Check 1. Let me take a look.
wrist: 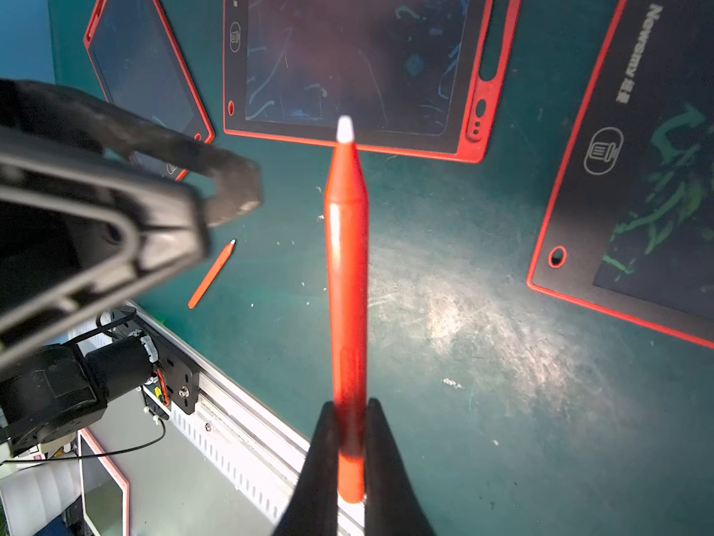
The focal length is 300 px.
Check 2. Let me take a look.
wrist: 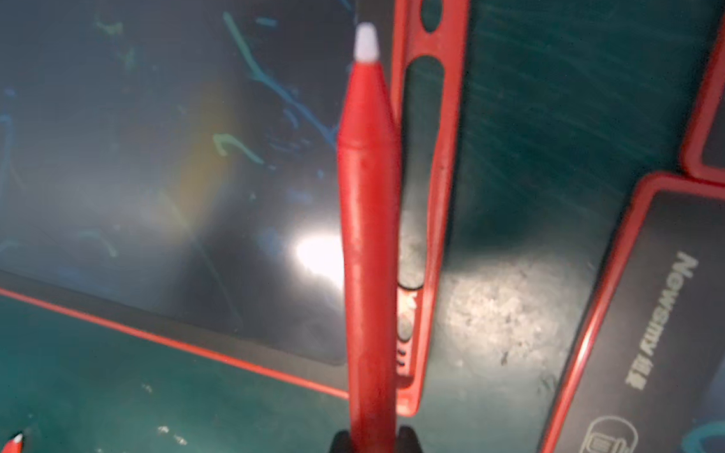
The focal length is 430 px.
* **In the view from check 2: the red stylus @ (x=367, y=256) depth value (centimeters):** 7
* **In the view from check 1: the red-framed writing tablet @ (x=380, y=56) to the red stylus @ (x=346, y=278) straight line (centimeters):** 17
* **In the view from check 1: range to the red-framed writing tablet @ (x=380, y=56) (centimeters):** 19
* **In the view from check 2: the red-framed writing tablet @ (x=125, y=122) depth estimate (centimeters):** 14
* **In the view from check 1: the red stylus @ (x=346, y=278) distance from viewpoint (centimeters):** 7
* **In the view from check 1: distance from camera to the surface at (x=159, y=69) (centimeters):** 29
